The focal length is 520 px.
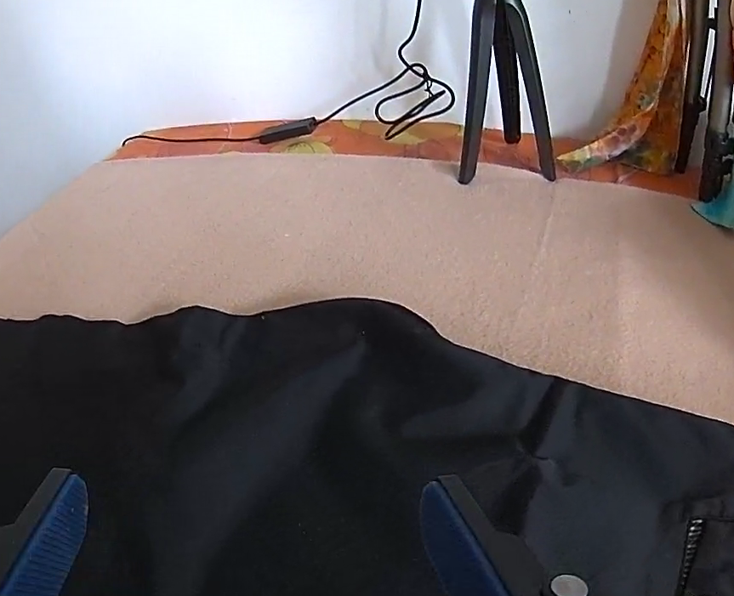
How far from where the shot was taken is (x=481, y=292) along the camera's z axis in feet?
1.058

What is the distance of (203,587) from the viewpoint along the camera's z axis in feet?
0.615

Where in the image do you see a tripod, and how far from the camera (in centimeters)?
[497,18], 36.2 centimeters

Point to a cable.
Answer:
[331,120]

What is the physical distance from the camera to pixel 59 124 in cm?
69.9

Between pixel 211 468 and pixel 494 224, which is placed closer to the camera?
pixel 211 468

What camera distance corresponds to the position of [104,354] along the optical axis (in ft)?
0.983

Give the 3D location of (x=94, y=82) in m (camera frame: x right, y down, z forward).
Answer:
(-0.359, -0.313, 0.622)

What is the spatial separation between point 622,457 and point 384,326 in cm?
13.7

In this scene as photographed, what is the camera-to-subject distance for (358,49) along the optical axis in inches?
19.67

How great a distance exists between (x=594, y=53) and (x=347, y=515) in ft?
1.442

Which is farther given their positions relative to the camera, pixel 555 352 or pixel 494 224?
pixel 494 224

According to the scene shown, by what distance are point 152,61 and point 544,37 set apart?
0.454 meters

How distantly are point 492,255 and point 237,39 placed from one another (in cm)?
38.1

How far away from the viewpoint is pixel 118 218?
459mm

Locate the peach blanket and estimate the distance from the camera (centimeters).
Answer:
(543, 264), 33.8 centimeters

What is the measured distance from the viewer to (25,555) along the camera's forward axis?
0.065 metres

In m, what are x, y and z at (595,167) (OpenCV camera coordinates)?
(0.207, -0.116, 0.430)

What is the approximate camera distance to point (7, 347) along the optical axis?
1.058 feet
